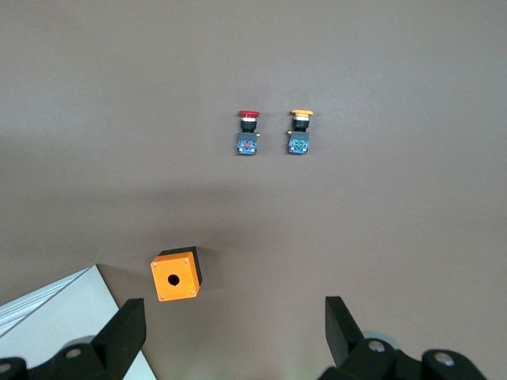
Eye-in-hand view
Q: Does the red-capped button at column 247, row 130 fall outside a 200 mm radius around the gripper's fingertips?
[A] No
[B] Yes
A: B
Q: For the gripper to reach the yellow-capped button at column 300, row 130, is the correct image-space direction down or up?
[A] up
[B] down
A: A
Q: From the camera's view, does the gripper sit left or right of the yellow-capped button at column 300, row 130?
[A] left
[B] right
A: A
